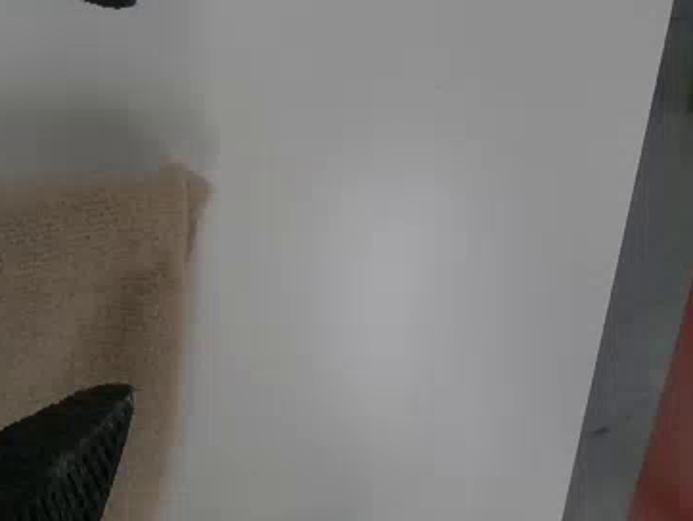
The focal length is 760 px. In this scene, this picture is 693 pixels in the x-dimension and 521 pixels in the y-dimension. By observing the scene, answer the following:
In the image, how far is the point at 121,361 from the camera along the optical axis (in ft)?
1.005

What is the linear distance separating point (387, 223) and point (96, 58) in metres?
0.165

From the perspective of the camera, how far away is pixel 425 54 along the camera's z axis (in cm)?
35.5

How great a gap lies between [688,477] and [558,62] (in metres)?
2.927

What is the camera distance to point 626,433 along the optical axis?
7.994ft

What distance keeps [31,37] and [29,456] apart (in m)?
0.170

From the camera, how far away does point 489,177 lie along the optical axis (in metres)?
0.412

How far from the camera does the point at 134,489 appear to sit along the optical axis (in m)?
0.330

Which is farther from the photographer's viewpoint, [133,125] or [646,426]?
[646,426]

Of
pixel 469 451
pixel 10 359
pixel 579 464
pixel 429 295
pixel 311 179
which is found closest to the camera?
pixel 10 359

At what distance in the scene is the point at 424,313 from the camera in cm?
43.0

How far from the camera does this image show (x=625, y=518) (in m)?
2.707

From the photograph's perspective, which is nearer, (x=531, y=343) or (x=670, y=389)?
(x=531, y=343)

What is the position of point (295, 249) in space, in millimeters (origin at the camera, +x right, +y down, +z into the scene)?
(-23, -6, 367)

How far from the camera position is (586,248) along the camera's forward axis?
487 mm

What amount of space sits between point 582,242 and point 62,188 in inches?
12.91

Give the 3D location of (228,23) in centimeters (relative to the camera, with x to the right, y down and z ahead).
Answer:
(-4.7, -9.5, 30.1)

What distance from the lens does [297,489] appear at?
0.438 m

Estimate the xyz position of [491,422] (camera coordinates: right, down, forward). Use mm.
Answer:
(98, 109, 510)

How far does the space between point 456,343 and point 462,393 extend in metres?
0.042

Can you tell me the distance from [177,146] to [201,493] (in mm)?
186

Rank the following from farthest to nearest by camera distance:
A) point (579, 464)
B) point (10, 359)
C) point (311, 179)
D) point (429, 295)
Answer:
point (579, 464), point (429, 295), point (311, 179), point (10, 359)

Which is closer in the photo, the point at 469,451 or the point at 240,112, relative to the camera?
the point at 240,112
